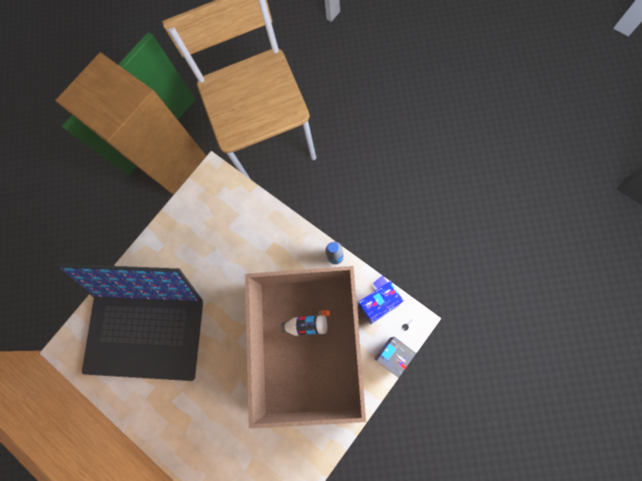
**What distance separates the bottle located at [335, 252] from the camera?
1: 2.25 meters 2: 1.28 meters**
2: 1.28 meters

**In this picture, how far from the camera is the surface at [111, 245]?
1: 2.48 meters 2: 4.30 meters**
1: 2.48 meters

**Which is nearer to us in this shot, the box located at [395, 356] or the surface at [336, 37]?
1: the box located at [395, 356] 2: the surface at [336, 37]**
1: the box located at [395, 356]

